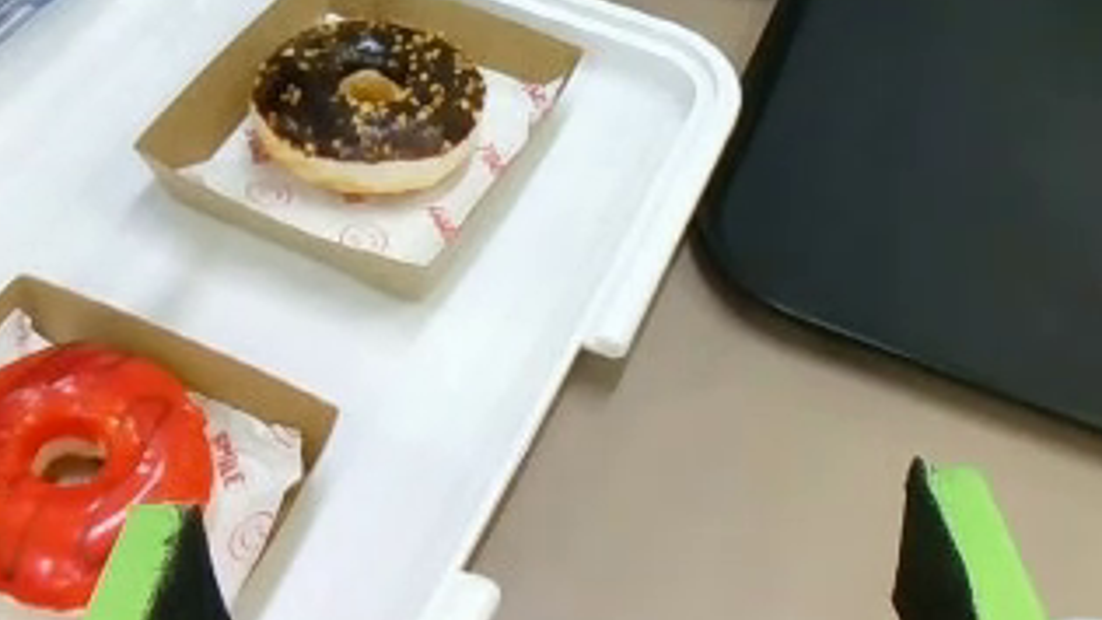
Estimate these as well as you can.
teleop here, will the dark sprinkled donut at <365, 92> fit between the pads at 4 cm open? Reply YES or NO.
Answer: NO
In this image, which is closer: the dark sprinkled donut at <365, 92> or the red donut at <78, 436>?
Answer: the red donut
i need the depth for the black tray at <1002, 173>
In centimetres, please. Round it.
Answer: roughly 53 cm
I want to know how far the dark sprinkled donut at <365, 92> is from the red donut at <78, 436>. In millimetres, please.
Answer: roughly 187 mm
